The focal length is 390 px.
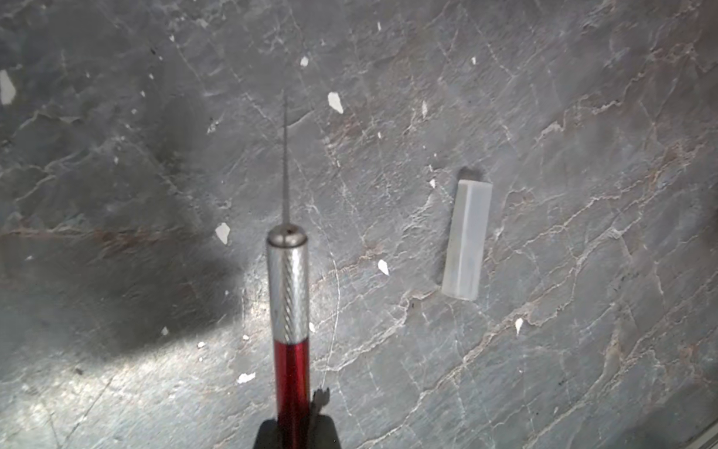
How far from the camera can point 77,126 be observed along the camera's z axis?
3.42 inches

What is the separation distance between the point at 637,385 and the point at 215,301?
0.796 feet

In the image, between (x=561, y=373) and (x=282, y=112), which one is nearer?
(x=282, y=112)

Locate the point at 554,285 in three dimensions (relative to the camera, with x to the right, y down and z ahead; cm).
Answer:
(8.3, 2.5, 19.0)

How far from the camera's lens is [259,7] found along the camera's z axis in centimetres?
10.3

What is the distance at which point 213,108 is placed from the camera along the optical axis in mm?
102

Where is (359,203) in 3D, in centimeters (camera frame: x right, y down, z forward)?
(-0.1, -0.7, 13.1)

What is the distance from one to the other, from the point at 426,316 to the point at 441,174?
0.051 m

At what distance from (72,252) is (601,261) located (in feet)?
0.703

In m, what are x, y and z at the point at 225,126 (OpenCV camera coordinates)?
(-0.037, -0.025, 0.105)

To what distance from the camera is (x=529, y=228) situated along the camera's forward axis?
174 mm

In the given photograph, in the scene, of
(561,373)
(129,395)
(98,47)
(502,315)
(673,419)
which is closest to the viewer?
(98,47)

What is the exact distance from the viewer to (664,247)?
0.226 metres

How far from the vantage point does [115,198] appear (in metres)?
0.094

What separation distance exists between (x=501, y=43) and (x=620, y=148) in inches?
3.22

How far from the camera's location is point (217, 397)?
0.397 ft

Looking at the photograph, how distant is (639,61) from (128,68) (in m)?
0.196

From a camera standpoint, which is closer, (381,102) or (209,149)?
(209,149)

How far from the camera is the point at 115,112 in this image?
0.090m

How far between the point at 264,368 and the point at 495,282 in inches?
3.90

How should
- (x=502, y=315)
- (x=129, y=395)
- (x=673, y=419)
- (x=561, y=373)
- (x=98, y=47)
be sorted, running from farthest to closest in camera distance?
(x=673, y=419), (x=561, y=373), (x=502, y=315), (x=129, y=395), (x=98, y=47)

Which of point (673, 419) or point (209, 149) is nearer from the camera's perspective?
point (209, 149)

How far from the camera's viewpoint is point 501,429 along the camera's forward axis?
196 millimetres
